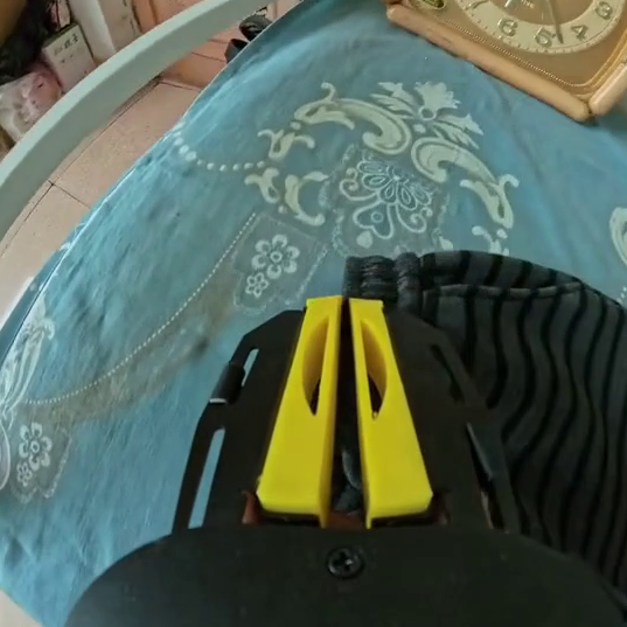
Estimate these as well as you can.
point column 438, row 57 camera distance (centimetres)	37.4
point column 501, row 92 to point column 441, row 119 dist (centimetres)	15.3
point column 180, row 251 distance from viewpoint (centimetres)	26.3
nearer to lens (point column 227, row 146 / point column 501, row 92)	point column 227, row 146
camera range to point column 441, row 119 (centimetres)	33.4
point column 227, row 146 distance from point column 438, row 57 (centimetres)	34.9
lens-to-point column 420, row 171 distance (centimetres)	30.7
